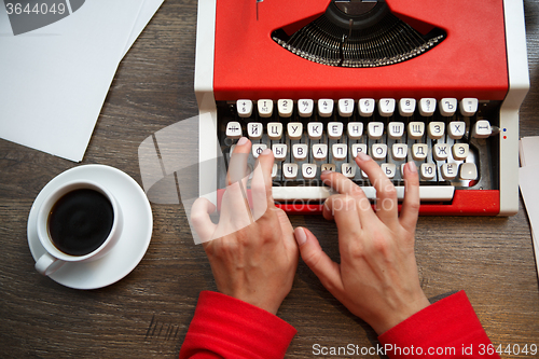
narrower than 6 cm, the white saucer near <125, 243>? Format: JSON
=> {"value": false}
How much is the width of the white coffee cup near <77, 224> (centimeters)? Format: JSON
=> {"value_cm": 7.7}
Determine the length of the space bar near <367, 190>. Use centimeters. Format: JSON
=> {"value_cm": 17.5}
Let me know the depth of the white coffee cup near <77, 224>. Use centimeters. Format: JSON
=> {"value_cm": 41.7}
